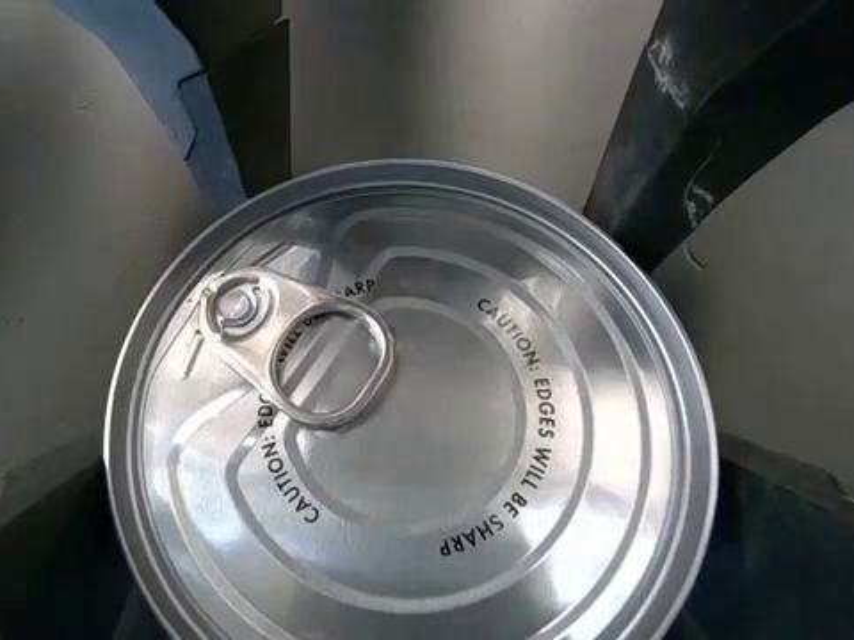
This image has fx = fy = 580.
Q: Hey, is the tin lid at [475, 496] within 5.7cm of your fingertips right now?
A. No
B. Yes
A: B
